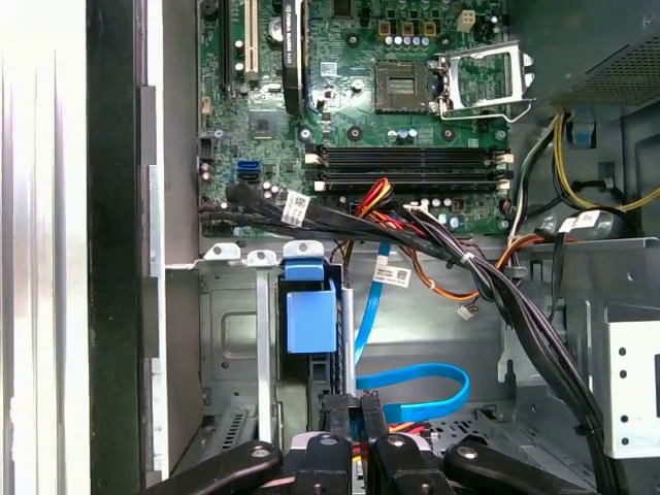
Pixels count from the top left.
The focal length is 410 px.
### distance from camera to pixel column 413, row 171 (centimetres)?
32

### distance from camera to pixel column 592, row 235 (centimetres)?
24

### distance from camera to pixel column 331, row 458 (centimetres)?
10

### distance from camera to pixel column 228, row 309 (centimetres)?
32

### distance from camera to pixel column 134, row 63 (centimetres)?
16

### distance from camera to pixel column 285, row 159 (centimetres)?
32

